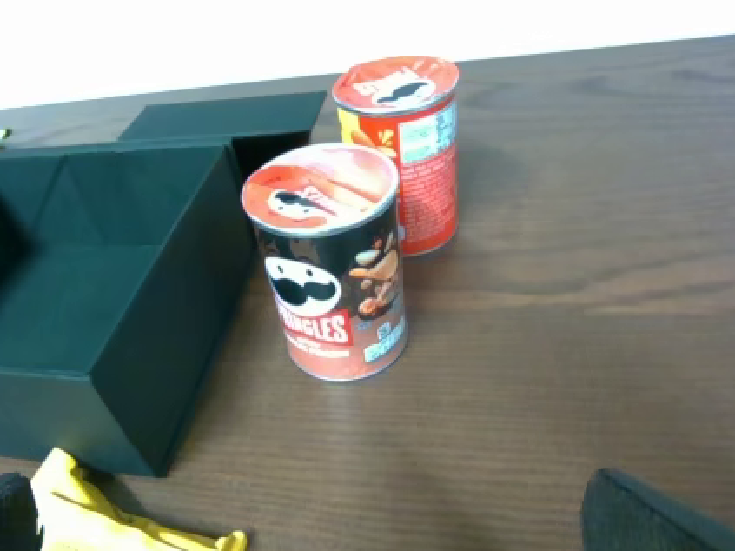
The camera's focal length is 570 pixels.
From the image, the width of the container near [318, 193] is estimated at 63 mm.
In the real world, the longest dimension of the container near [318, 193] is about 118 mm.
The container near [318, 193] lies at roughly 250 mm from the camera.
